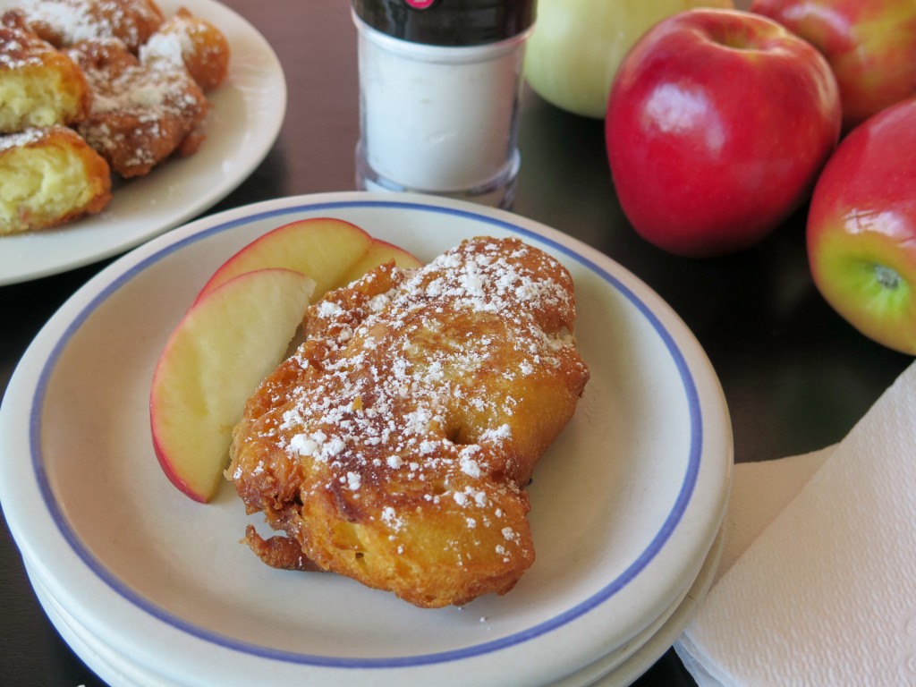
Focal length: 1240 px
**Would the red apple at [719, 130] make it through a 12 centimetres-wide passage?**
Yes

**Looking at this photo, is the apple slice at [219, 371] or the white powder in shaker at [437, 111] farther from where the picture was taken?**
white powder in shaker

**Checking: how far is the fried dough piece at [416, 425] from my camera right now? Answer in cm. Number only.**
29.7

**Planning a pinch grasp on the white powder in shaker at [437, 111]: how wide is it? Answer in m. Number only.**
0.049

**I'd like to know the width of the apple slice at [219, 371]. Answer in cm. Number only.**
2.7

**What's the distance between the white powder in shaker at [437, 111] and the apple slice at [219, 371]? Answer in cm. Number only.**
11.8

